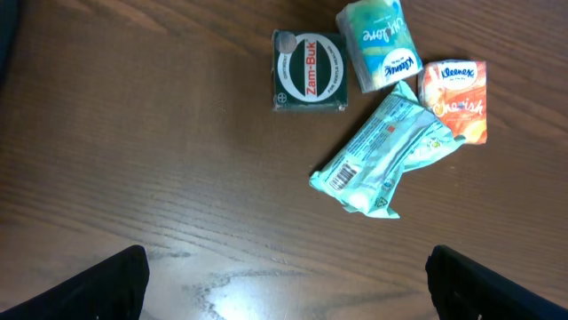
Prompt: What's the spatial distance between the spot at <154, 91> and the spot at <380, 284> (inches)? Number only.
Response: 10.8

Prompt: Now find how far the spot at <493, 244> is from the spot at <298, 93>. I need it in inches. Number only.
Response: 10.0

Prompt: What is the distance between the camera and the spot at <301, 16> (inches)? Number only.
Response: 10.3

